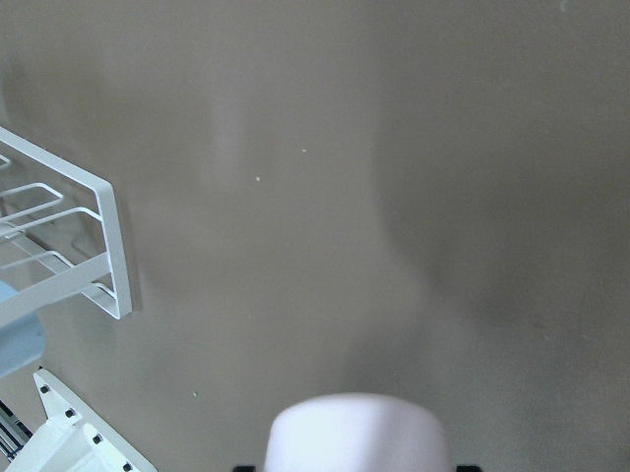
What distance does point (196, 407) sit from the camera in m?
0.42

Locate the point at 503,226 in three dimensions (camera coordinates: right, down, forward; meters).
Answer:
(0.076, -0.003, 0.185)

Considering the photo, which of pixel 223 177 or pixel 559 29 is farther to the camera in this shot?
pixel 223 177

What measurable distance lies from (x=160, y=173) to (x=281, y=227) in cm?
10.2

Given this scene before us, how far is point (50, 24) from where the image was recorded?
1.008 feet

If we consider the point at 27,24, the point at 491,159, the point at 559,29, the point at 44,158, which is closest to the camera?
the point at 559,29

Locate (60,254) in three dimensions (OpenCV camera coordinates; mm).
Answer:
(-257, 20, 458)

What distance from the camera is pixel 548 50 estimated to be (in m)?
0.15

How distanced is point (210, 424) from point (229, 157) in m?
0.27

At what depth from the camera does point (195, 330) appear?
0.36 metres

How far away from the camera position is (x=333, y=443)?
0.13 metres

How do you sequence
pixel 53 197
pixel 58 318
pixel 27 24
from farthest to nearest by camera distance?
pixel 58 318 → pixel 53 197 → pixel 27 24

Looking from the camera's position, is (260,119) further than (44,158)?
No

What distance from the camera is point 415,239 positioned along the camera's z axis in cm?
21.1

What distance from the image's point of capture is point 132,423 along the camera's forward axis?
536 millimetres

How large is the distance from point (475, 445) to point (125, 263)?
11.71 inches

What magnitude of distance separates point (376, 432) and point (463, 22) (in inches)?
5.55

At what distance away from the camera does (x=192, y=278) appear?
33.5 centimetres

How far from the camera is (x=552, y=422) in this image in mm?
209

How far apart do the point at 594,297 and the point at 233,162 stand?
0.19m

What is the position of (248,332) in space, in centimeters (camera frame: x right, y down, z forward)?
(-4.8, 6.9, 32.1)

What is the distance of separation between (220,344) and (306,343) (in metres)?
0.09

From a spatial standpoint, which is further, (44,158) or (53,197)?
(53,197)
